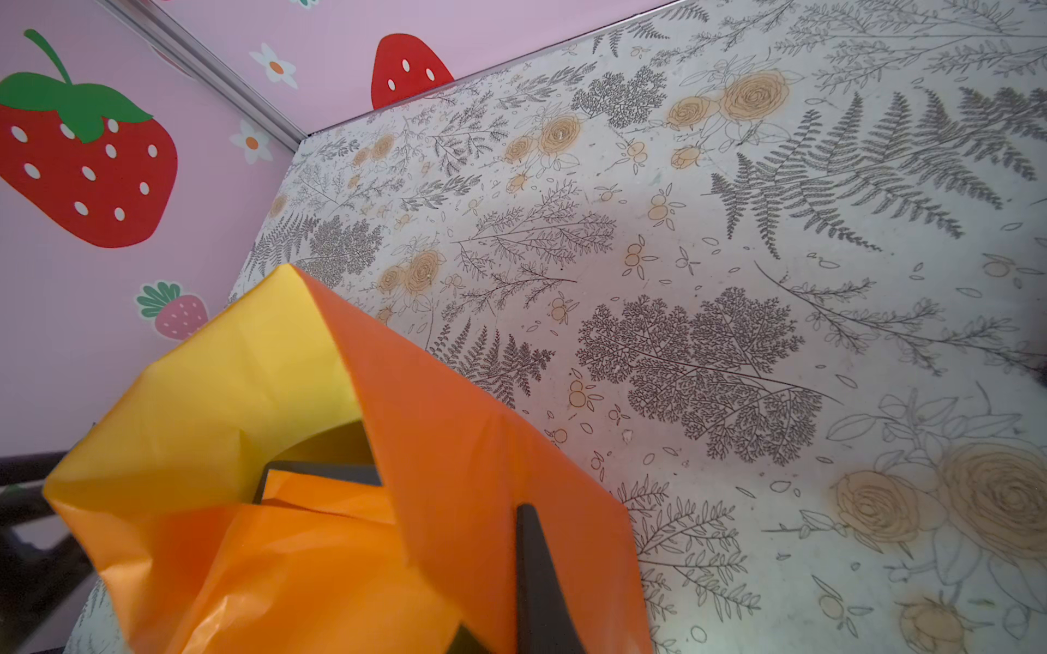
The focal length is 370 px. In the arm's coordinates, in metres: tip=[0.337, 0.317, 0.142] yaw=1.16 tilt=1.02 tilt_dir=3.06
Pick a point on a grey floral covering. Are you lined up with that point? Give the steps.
Grey floral covering: pixel (706, 230)
Spot straight below the gripper: (519, 529)
Gap right in the image ≈ 0.070 m
Gap up in the image ≈ 0.162 m
Image right, in the arm's axes = (cos(yaw), sin(yaw)) = (cos(1.16), sin(1.16)) = (0.399, 0.917)
Image up, in the arm's axes = (-sin(yaw), cos(yaw)) = (-0.917, 0.399)
Move = gap right × image right + gap up × image up = 0.070 × (0.399, 0.917) + 0.162 × (-0.917, 0.399) = (-0.121, 0.129) m
Goal = tip + move = (0.337, 0.317) + (-0.121, 0.129) = (0.216, 0.446) m
Distance to move = √((-0.121)² + 0.129²) = 0.177 m
Lined up (within 0.02 m)? 0.177 ≥ 0.02, so no
